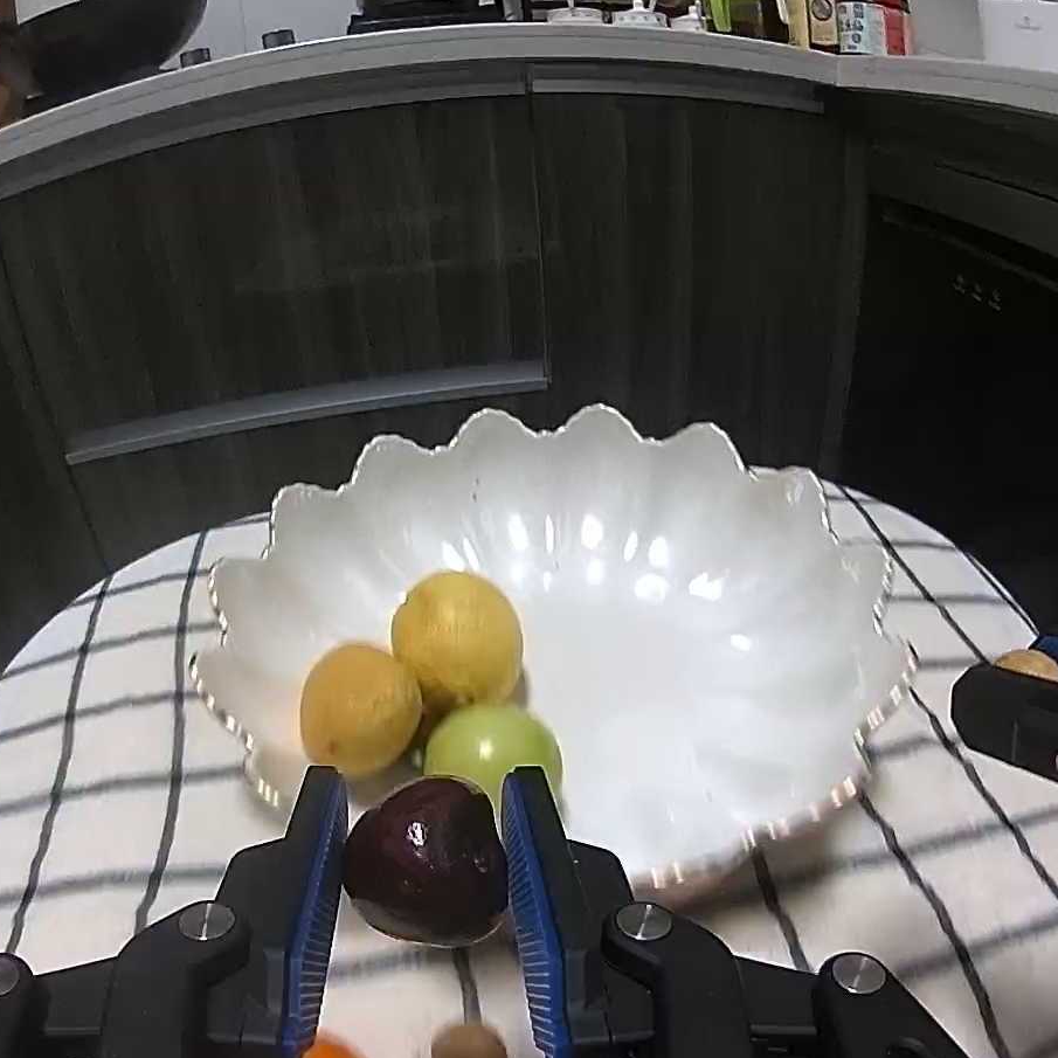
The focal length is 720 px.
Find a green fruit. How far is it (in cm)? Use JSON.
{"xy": [493, 749], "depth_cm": 23.5}
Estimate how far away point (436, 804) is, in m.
0.110
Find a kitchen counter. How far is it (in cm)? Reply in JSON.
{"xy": [385, 75], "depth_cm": 57.4}
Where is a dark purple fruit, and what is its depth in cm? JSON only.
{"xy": [426, 861], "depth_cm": 10.3}
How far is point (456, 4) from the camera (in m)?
0.698
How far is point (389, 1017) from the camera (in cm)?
20.9
